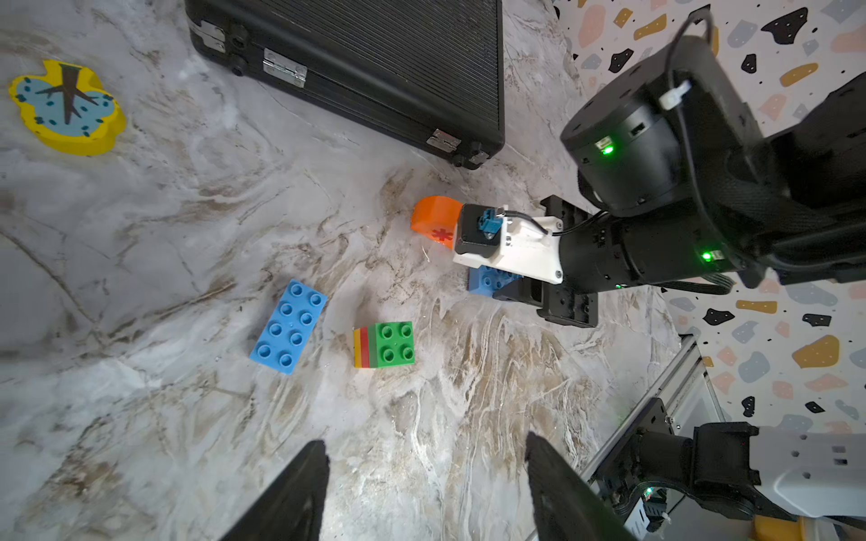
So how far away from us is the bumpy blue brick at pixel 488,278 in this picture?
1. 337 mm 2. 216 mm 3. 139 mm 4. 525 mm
1
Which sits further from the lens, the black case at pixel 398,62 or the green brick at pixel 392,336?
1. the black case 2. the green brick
1
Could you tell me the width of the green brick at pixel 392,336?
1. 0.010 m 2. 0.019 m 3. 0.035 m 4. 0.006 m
3
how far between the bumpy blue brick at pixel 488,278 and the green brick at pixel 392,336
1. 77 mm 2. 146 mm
2
